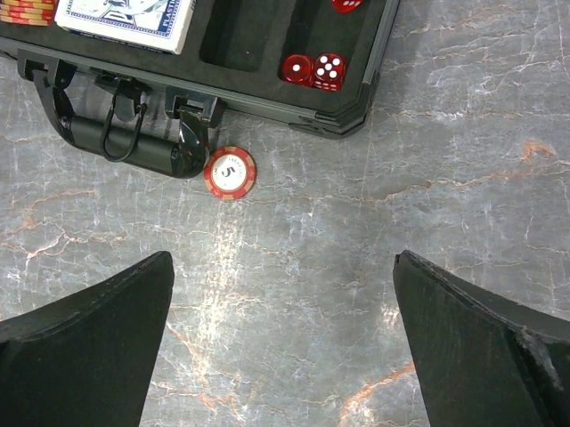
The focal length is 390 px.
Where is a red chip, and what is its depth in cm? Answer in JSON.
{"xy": [229, 169], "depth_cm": 28.4}
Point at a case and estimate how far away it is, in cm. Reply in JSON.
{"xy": [211, 79], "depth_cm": 23.6}
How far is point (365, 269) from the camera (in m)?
0.265
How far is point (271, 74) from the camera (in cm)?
22.9
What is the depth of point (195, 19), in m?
0.239
